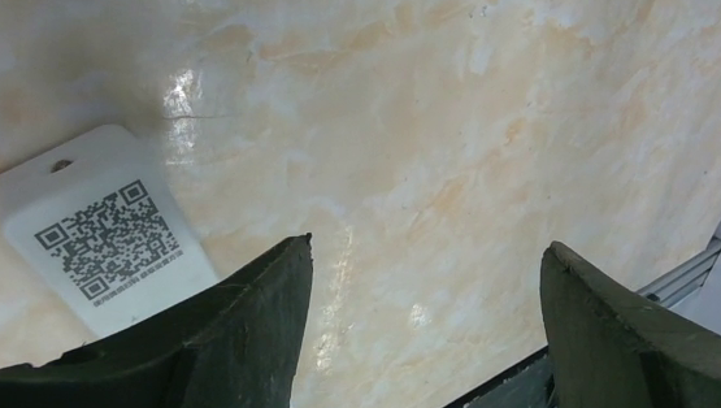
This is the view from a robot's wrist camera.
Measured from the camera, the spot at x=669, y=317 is 0.090 meters away.
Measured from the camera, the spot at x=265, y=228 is 0.206 meters away.
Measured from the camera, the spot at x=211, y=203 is 0.185 meters away.
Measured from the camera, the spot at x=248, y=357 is 0.103 meters away.
